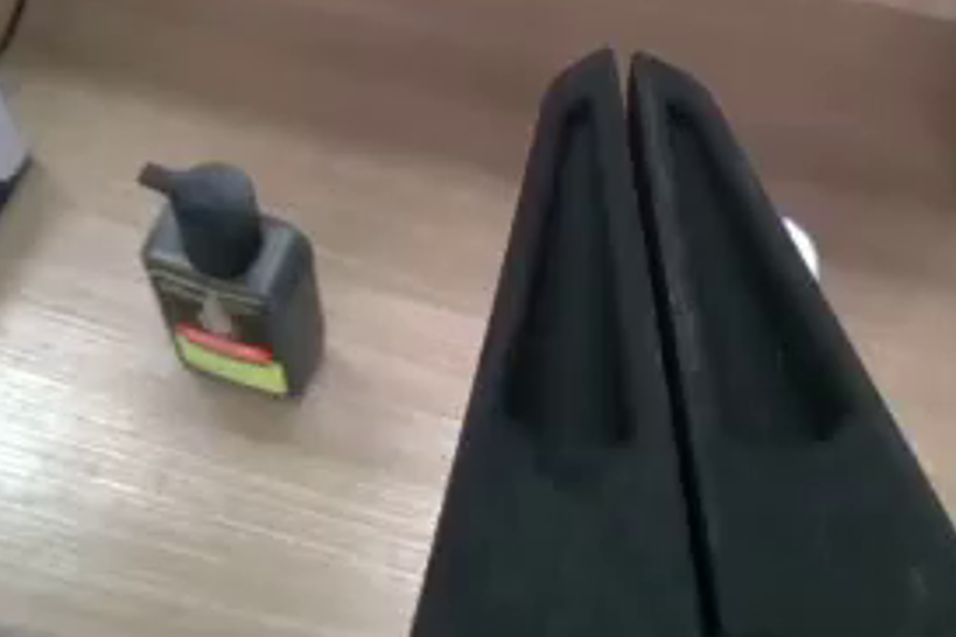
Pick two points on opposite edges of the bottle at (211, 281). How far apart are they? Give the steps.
Real size ≈ 6.3 cm
Endpoints: (152, 281), (313, 281)
Size in the image = 313 - 152 = 161 px
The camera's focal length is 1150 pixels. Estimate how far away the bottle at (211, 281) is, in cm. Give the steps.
Distance from the camera = focal length * real size / size in the image = 1150 * 6.3 / 161 = 45.0 cm
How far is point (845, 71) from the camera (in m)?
0.649
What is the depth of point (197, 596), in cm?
45.3
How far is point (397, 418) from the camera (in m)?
0.508
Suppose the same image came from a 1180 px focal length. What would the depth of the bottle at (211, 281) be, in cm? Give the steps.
Distance from the camera = focal length * real size / size in the image = 1180 * 6.3 / 161 = 46.2 cm
